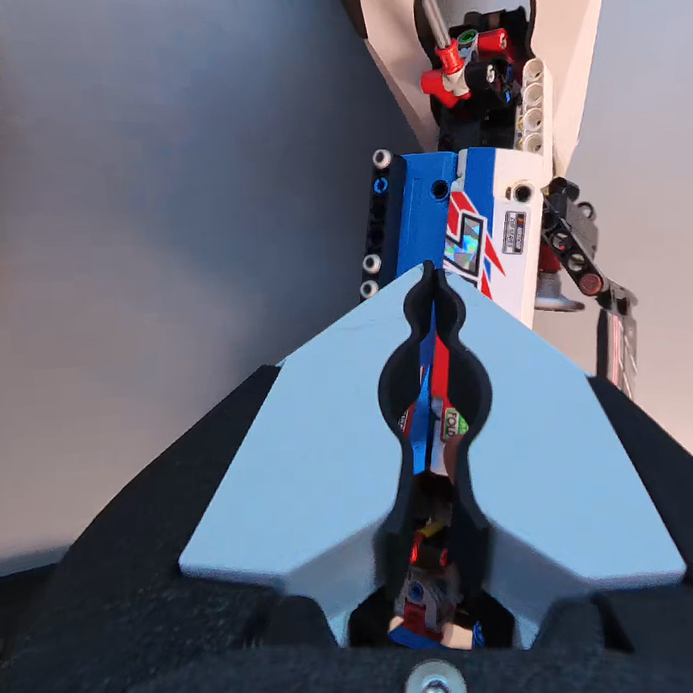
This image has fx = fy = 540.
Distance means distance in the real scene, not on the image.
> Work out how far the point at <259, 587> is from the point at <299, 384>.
About 3.6 cm
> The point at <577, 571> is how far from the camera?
About 6.1 cm
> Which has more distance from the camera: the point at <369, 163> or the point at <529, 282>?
The point at <369, 163>
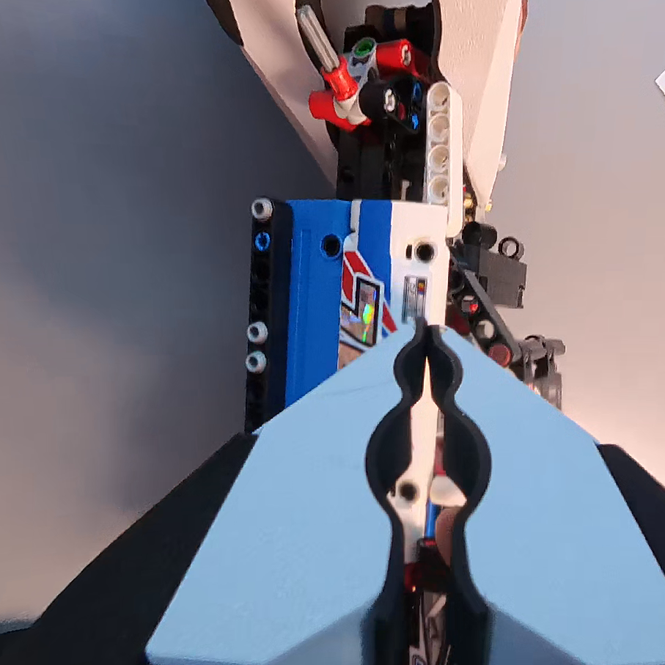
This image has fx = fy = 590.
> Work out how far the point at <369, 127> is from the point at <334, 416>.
About 11.0 cm
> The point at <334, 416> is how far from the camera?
About 10.2 cm
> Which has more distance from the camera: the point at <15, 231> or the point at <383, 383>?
The point at <15, 231>
